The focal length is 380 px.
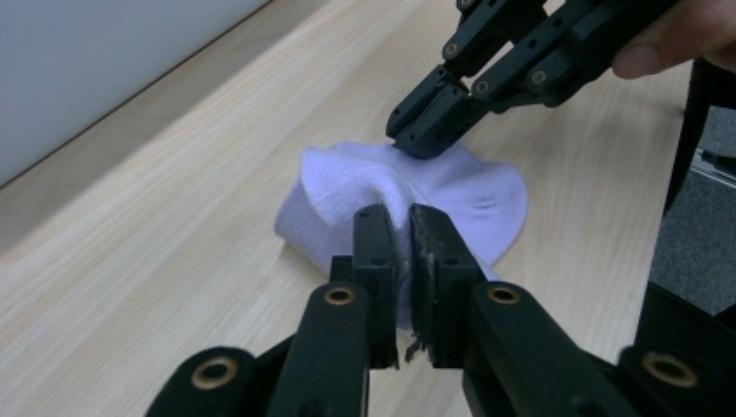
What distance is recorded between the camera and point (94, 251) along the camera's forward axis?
16.2 cm

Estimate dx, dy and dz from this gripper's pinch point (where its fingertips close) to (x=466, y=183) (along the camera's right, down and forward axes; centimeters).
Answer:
(4.0, -2.0, 7.8)

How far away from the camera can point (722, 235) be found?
0.81 metres

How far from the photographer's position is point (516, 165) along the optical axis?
21.1 cm

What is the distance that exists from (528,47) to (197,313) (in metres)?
0.17

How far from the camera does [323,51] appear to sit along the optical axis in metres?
0.24

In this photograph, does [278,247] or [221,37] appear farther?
[221,37]

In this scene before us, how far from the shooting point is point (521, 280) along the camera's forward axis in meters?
0.18

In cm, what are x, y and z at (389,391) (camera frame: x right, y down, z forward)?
(0.8, 7.1, 14.7)

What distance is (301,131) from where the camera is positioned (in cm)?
20.7

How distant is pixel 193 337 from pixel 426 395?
0.10 m

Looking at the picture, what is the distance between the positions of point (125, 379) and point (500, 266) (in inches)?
6.39

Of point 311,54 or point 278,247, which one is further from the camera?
point 311,54

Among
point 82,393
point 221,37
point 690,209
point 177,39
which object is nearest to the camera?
point 82,393

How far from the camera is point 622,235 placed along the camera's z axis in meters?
0.19

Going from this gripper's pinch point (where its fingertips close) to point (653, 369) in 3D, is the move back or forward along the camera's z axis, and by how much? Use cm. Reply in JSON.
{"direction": "back", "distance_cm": 6.2}

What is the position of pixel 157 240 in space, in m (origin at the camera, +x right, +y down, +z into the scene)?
(-0.094, 0.014, 0.167)

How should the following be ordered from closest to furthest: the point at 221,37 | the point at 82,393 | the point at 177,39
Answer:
the point at 82,393
the point at 177,39
the point at 221,37

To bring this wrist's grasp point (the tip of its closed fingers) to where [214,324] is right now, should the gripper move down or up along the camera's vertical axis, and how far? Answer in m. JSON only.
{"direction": "down", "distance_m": 0.039}

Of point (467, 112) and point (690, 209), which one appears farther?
point (690, 209)

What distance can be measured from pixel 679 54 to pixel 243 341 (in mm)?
192

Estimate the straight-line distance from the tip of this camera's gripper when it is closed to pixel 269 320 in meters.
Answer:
0.08

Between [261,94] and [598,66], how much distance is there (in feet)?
0.55

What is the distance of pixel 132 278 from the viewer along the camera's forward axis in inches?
6.22

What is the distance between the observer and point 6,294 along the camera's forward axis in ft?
0.49

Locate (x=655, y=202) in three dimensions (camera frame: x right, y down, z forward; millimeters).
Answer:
(159, -4, 207)

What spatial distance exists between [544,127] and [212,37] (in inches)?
8.18
